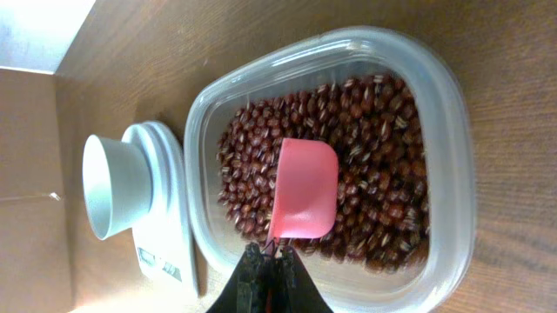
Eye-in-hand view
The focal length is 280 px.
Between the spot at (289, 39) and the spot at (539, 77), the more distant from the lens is the spot at (289, 39).
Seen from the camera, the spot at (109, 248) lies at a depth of 60.7 centimeters.
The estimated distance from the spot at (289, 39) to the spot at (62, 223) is 109.2 centimeters.
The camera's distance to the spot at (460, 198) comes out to 8.4 centimeters.
